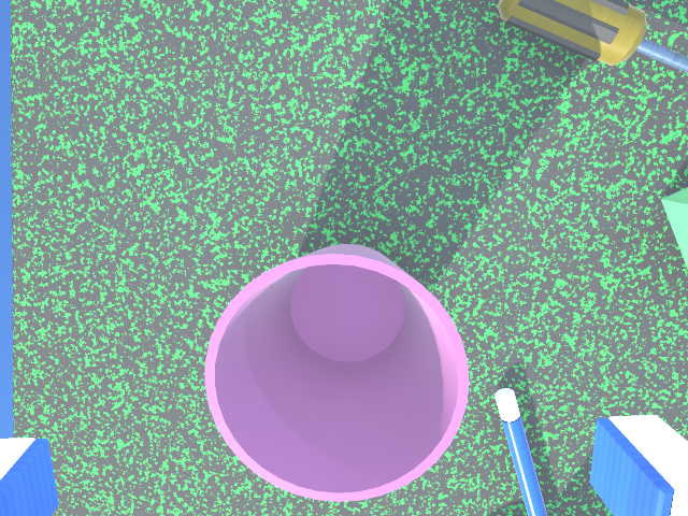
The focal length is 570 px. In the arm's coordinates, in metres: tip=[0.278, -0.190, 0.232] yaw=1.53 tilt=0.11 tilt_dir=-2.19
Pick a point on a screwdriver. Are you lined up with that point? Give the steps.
Screwdriver: pixel (589, 28)
Going straight down, the gripper lands at: (353, 279)
Error right in the picture ≈ 0.083 m
Error up in the picture ≈ 0.094 m
Picture right, in the arm's axes = (cos(yaw), sin(yaw)) = (cos(1.53), sin(1.53)) = (0.041, 0.999)
Picture up, in the arm's axes = (-sin(yaw), cos(yaw)) = (-0.999, 0.041)
Move = error right × picture right + error up × picture up = 0.083 × (0.041, 0.999) + 0.094 × (-0.999, 0.041) = (-0.091, 0.087) m
Target = tip + move = (0.278, -0.190) + (-0.091, 0.087) = (0.187, -0.103) m
Distance to move = √((-0.091)² + 0.087²) = 0.126 m
Lined up (within 0.02 m)? 0.126 ≥ 0.02, so no
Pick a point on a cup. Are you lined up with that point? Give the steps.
Cup: pixel (337, 375)
Going straight down, the gripper lands at: (353, 279)
Error right in the picture ≈ -0.007 m
Error up in the picture ≈ -0.038 m
Picture right, in the arm's axes = (cos(yaw), sin(yaw)) = (cos(1.53), sin(1.53)) = (0.041, 0.999)
Picture up, in the arm's axes = (-sin(yaw), cos(yaw)) = (-0.999, 0.041)
Move = error right × picture right + error up × picture up = -0.007 × (0.041, 0.999) + (-0.038) × (-0.999, 0.041) = (0.038, -0.009) m
Target = tip + move = (0.278, -0.190) + (0.038, -0.009) = (0.316, -0.199) m
Distance to move = √(0.038² + (-0.009)²) = 0.039 m
Lined up (within 0.02 m)? 0.039 ≥ 0.02, so no
